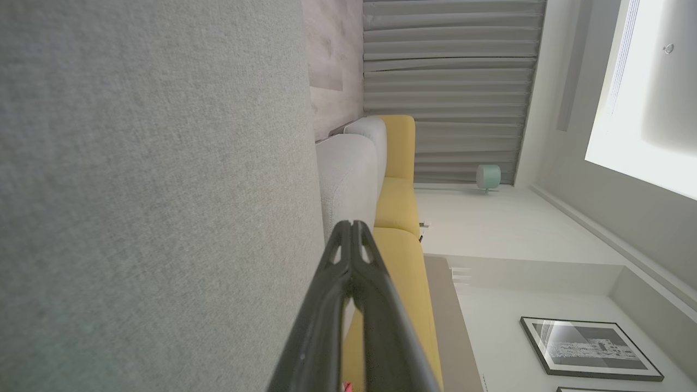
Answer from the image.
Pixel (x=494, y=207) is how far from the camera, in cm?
287.2

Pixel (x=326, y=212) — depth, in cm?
64.4

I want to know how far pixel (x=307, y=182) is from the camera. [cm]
31.9

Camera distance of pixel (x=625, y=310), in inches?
67.3

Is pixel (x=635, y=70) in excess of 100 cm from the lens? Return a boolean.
True

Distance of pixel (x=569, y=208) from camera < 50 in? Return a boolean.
False

